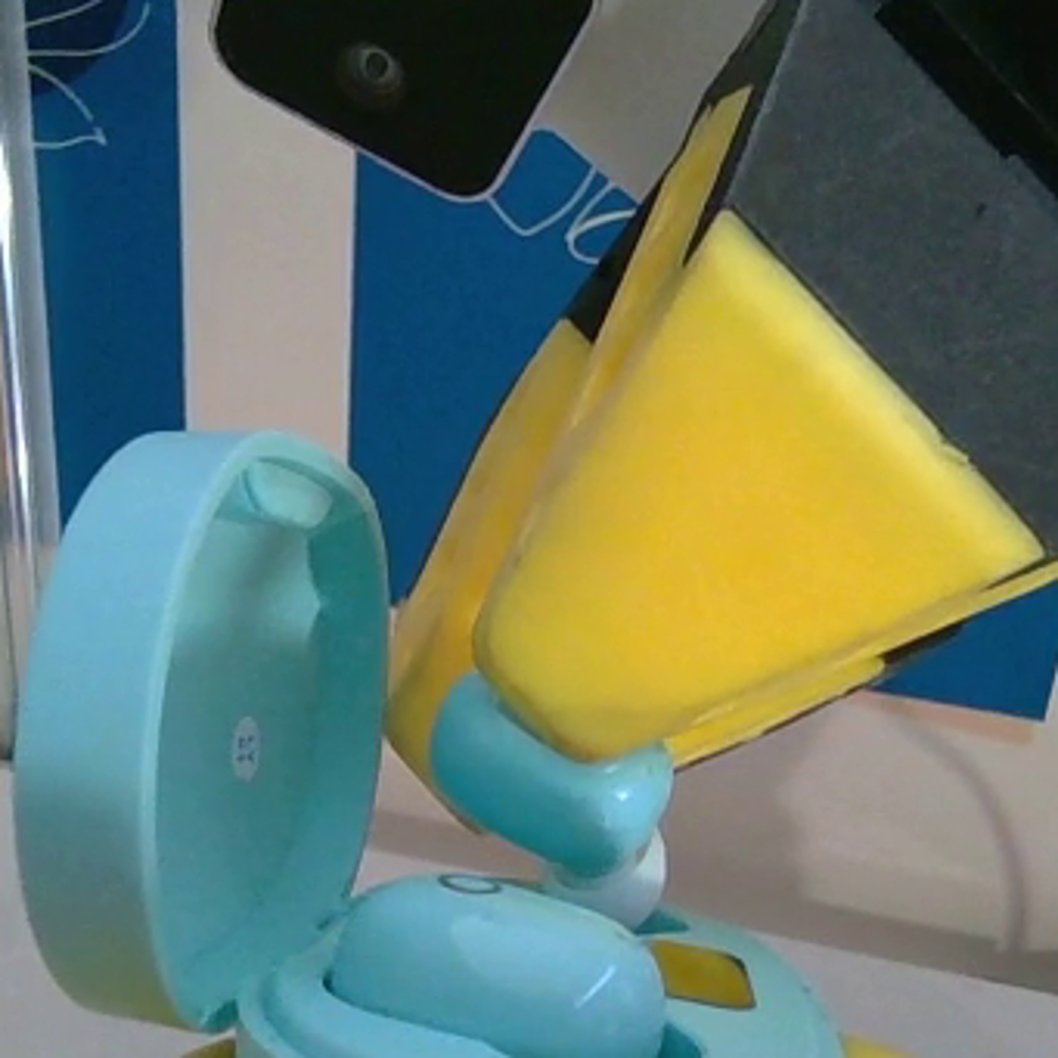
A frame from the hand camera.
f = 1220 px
Prompt: After spinning the image half a turn, is the lid on the left-hand side?
Response: no

Prompt: If this photo were printed on thin paper and viewed through the back against a light, would the lid appear to the right or left of the seated earbud @ (466, 954)?
Response: right

